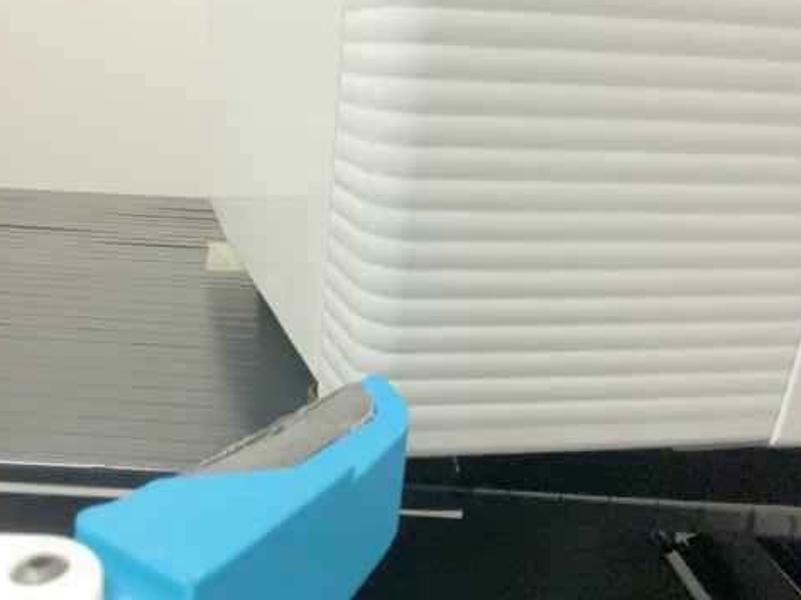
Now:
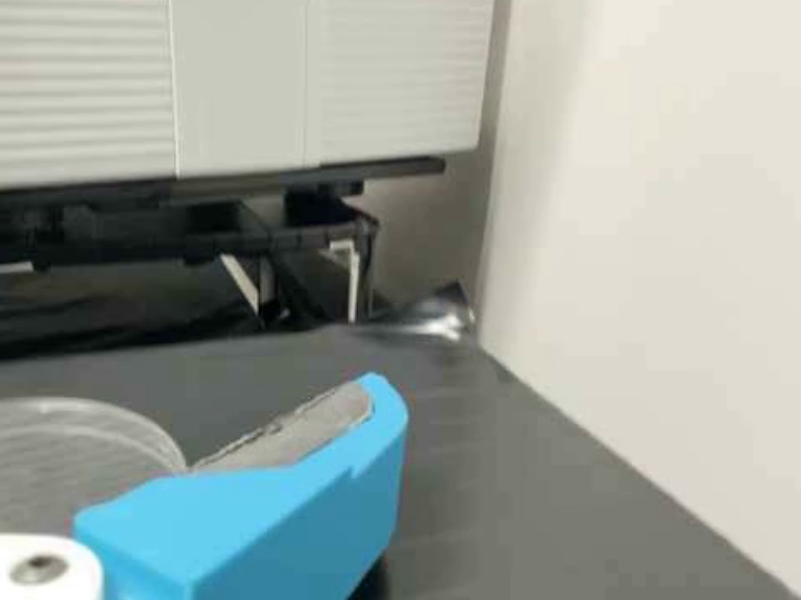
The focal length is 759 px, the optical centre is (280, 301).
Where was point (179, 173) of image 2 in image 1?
[775, 442]
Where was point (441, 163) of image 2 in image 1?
out of view
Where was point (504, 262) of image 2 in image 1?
out of view
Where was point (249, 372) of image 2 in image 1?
out of view
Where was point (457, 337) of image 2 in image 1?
out of view
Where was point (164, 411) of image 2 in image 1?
out of view
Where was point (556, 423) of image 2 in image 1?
out of view
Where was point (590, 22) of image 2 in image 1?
out of view
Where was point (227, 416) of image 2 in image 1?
out of view
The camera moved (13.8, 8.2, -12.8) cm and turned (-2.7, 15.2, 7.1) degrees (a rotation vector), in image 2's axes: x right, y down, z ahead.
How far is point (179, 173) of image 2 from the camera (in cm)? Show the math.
Match in image 1: (775, 442)
Lens distortion: small
With the camera's turn undone = (775, 442) rotated by (2.7, -15.2, -7.1) degrees = (533, 348)
Parallax in x = 533 - 179 = 354 px
Pixels from centre = 533 - 280 = 253 px
Depth = (focal length * move right - pixels from centre * move ahead) / parallax = (759 * 13.8 - 253 * (-12.8)) / 354 = (10474.2 - (-3238.4)) / 354 = 13712.6 / 354 = 38.7 cm
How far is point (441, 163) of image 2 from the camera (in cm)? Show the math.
Match in image 1: out of view, so can't triangulate
Depth by eye: about 50.2 cm
